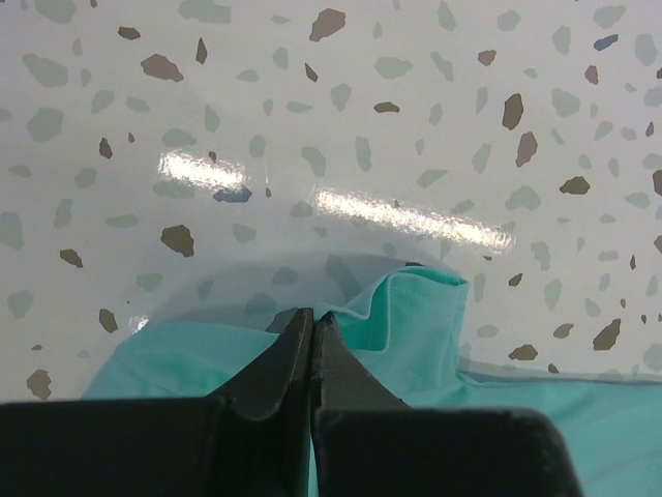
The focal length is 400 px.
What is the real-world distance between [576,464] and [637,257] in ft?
0.45

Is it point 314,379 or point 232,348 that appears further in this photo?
point 232,348

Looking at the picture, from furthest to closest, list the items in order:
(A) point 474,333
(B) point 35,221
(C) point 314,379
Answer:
1. (A) point 474,333
2. (B) point 35,221
3. (C) point 314,379

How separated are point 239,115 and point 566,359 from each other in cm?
24.7

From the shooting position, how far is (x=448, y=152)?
0.753 feet

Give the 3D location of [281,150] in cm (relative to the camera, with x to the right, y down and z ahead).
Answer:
(-3.0, -5.5, 21.8)

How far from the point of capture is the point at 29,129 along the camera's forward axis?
0.658ft

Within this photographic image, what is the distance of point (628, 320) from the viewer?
10.15 inches

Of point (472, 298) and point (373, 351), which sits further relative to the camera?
point (472, 298)

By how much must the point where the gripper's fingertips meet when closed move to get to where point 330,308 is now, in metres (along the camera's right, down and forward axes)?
(0.004, 0.006, 0.068)

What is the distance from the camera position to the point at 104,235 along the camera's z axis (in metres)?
0.21

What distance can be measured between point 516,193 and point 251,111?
0.16 metres

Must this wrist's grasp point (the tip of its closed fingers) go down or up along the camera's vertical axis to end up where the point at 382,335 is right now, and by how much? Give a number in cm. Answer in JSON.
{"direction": "down", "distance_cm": 2.0}

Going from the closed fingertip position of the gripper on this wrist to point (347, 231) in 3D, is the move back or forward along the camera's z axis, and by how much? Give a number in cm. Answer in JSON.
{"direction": "forward", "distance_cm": 7.9}

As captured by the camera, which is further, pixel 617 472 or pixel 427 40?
pixel 617 472

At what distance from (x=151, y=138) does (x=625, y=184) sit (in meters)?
0.28

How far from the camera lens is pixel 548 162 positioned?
23.8 cm

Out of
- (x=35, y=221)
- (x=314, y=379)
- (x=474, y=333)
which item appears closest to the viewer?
(x=314, y=379)

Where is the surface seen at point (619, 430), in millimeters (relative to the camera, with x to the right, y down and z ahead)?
(182, 115, 258)

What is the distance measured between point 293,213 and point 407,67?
0.335 ft

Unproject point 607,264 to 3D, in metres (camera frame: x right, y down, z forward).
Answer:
(0.170, 0.008, 0.251)

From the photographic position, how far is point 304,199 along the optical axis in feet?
0.73

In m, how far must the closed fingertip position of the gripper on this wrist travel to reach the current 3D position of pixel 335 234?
0.09

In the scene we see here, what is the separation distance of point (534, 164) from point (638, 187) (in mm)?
73

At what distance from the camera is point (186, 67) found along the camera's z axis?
20.7cm

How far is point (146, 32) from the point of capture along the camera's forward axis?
202mm

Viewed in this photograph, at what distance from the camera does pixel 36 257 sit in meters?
0.21
